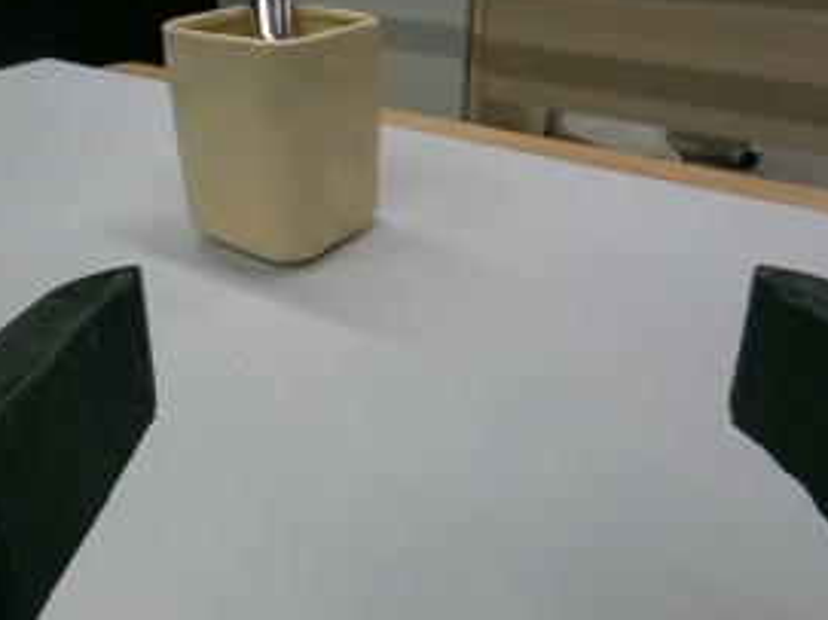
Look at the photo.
Q: Would you mind estimating how wide the cup at pixel x=273, y=96 is?
A: 0.095 metres
Q: Give the depth of the cup at pixel x=273, y=96 relative to the camera.
A: 0.276 metres
